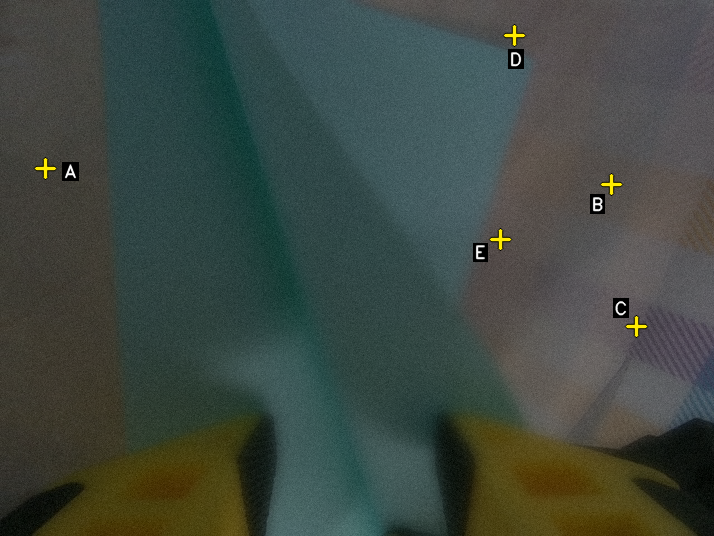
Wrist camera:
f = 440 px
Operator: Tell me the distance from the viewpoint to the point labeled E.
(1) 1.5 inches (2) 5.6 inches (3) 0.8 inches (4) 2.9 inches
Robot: (2) 5.6 inches
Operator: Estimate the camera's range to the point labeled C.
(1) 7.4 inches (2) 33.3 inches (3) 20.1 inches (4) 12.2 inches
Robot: (3) 20.1 inches
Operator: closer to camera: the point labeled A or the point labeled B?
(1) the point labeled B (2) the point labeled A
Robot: (2) the point labeled A
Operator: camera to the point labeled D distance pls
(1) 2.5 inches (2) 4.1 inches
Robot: (2) 4.1 inches
